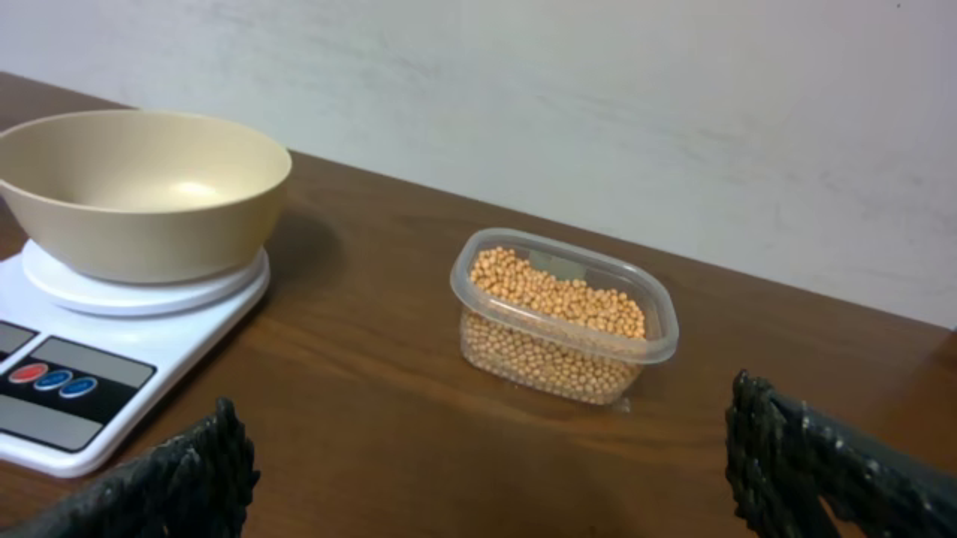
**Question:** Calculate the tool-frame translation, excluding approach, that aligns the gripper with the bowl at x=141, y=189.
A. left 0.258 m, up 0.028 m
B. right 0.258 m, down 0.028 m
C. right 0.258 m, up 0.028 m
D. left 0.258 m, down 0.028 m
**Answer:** D. left 0.258 m, down 0.028 m

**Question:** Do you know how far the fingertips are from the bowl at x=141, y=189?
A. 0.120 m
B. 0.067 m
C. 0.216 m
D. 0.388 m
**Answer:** D. 0.388 m

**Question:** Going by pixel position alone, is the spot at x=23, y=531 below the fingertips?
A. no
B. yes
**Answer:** B. yes

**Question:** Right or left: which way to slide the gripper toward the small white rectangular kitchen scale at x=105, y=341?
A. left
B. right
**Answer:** A. left

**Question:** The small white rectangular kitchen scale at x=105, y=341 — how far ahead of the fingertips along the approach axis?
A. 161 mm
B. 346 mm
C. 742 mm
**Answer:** A. 161 mm

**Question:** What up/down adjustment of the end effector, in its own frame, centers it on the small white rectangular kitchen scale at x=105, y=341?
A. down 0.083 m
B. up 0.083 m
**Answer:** A. down 0.083 m

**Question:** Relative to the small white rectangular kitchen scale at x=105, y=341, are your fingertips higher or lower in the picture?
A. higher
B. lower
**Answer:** B. lower

